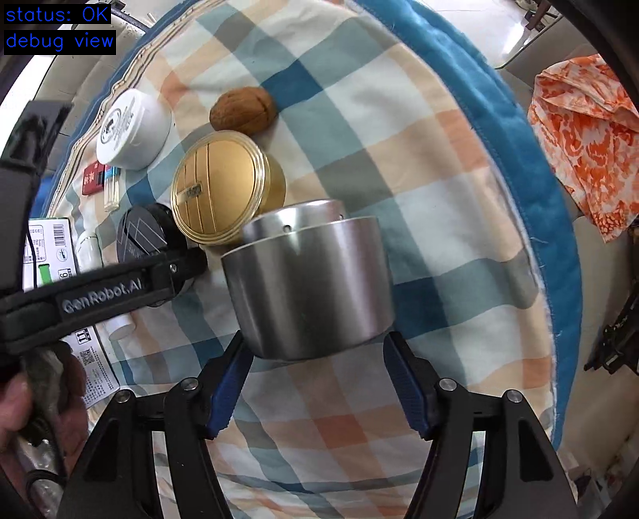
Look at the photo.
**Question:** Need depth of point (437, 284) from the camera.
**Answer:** 11.8 cm

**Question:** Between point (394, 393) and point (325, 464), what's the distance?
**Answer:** 9.3 cm

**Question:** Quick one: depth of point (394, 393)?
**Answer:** 13.2 cm

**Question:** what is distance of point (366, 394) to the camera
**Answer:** 13.7 cm

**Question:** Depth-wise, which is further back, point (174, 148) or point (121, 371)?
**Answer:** point (121, 371)

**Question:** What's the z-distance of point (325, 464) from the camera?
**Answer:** 15.4 cm

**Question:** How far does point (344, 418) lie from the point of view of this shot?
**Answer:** 14.4 cm

